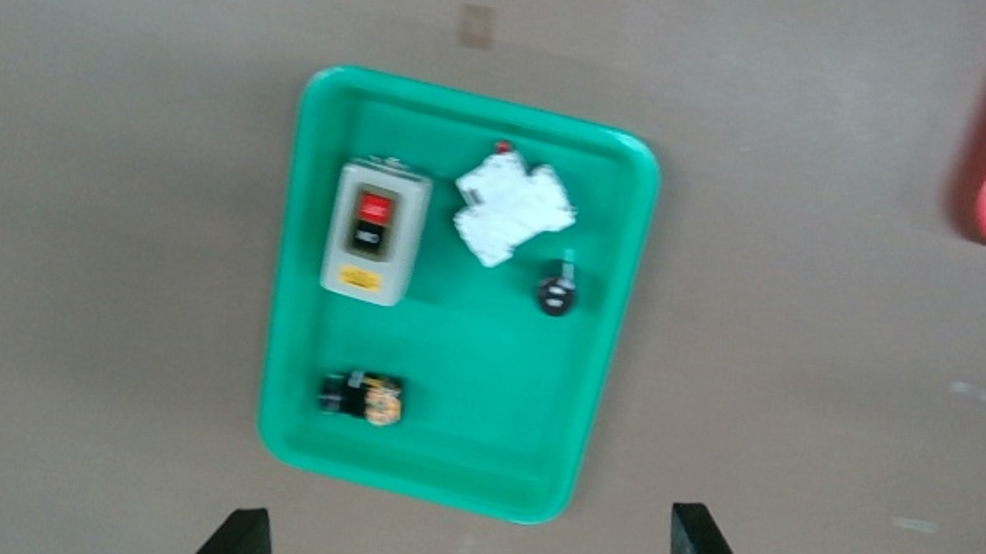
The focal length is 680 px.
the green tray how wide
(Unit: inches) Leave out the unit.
10
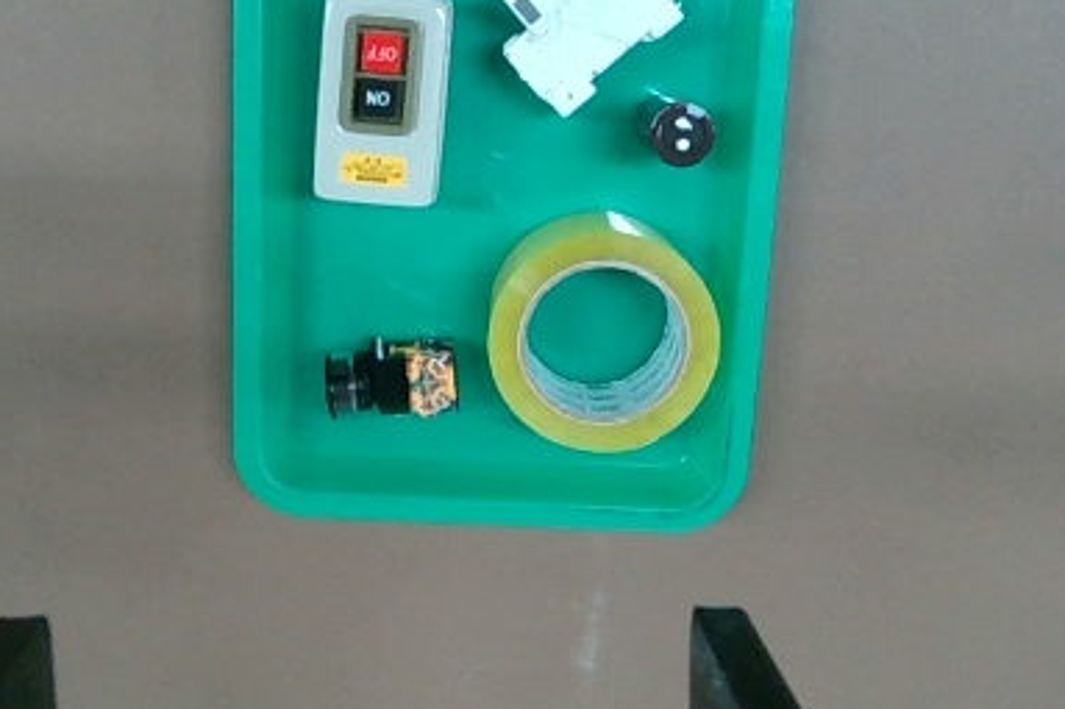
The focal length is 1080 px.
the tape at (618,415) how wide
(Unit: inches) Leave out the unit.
5
